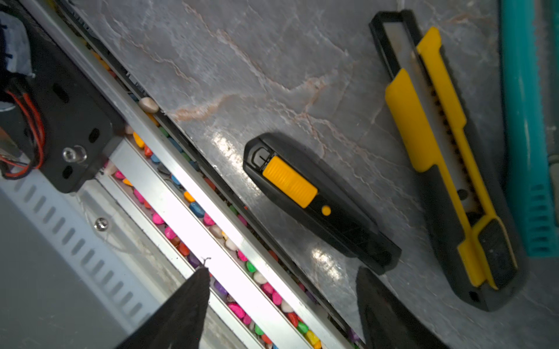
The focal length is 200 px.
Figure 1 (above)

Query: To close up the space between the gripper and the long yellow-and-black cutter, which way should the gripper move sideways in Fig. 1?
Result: right
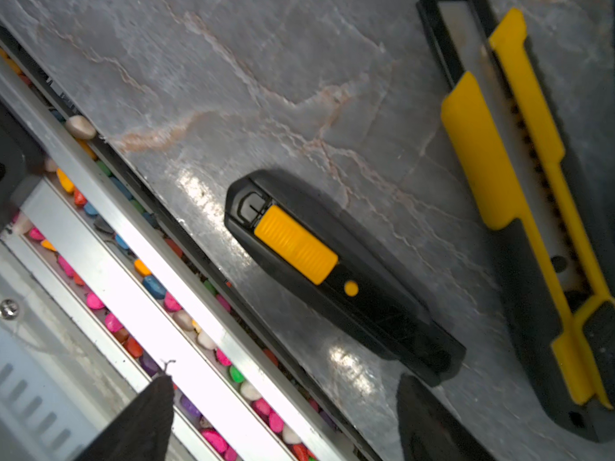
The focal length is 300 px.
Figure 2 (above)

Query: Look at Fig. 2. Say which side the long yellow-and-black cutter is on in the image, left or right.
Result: right
